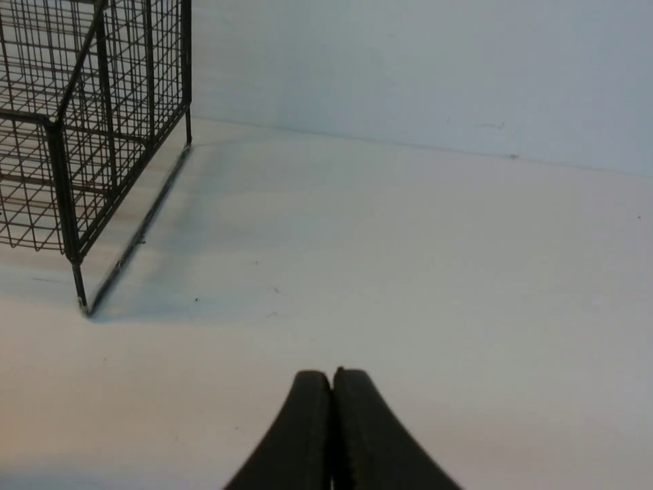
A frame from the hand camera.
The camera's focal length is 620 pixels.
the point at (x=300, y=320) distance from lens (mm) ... 351
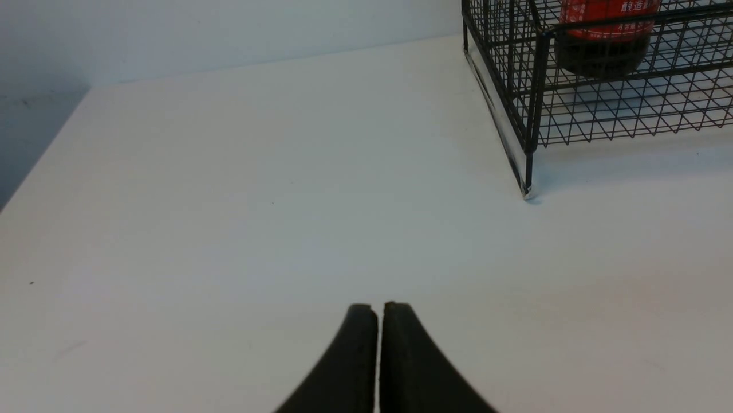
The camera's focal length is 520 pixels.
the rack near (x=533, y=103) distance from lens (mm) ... 355
